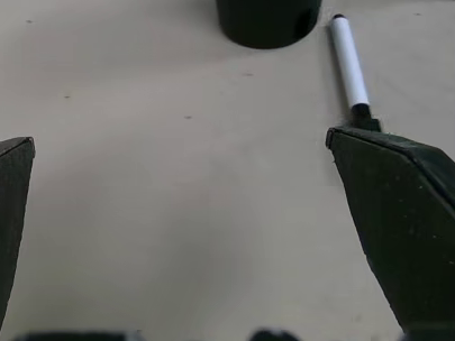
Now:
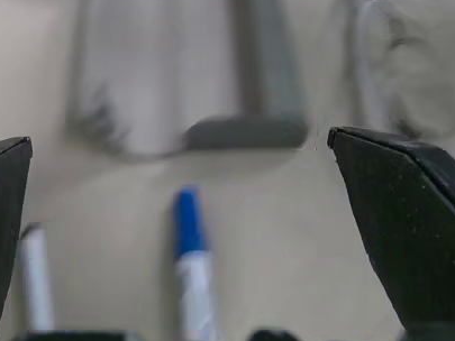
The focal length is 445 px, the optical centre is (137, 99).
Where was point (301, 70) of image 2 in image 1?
out of view
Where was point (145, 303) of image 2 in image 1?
out of view
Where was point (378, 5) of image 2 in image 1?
out of view
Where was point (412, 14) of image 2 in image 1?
out of view
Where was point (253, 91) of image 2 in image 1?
out of view
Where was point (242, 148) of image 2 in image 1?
out of view
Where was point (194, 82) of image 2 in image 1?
out of view
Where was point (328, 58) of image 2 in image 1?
out of view
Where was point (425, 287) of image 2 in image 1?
on the gripper
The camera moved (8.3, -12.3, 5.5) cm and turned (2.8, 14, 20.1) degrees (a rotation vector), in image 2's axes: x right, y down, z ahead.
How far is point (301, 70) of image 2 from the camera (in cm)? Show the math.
Same point in image 1: out of view, so can't triangulate
Estimated depth ≈ 22.8 cm
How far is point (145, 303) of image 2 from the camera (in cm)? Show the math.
Same point in image 1: out of view, so can't triangulate
Estimated depth ≈ 17.6 cm
